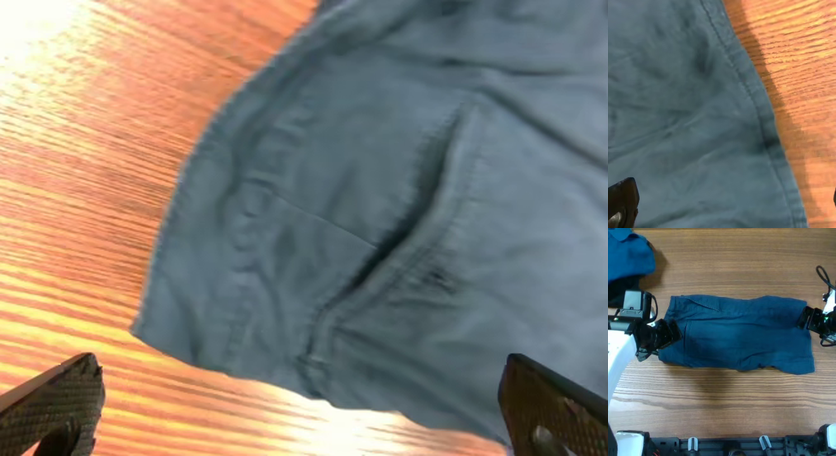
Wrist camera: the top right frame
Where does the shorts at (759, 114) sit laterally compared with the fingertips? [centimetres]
The side-to-side move that centers the gripper on the shorts at (759, 114) is 1.3 cm to the right.
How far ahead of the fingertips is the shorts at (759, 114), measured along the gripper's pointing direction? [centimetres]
Depth-wise, along the approach, the shorts at (759, 114) lies in front of the fingers by 6.2 cm.
